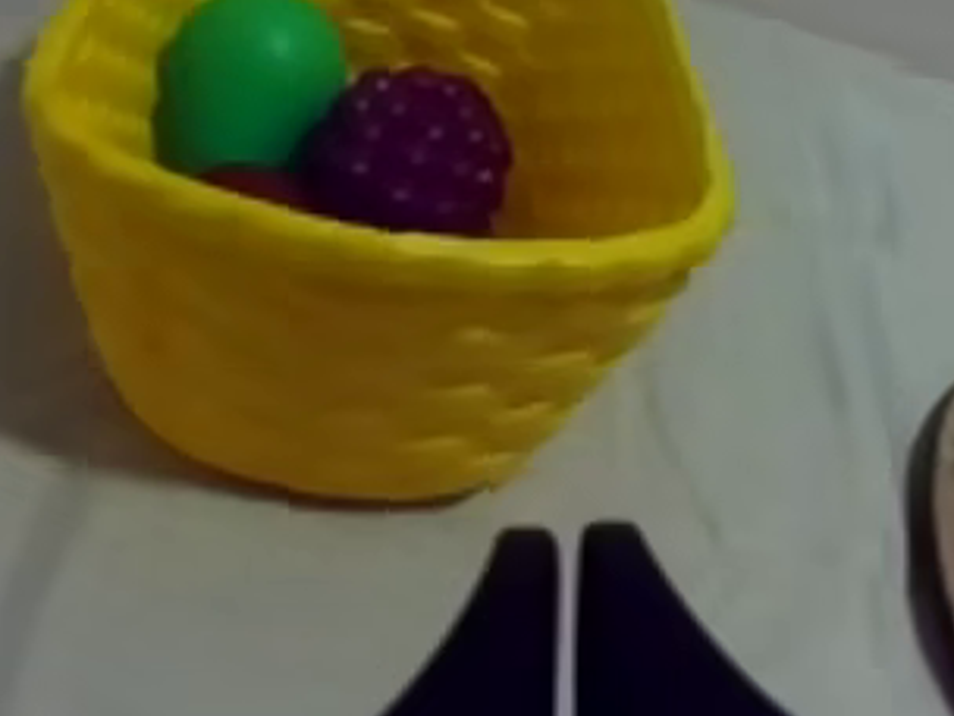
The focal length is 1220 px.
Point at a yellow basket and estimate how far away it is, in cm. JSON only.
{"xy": [359, 362], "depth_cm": 27.6}
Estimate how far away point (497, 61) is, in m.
0.448
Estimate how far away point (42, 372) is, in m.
0.345
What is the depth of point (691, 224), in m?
0.282
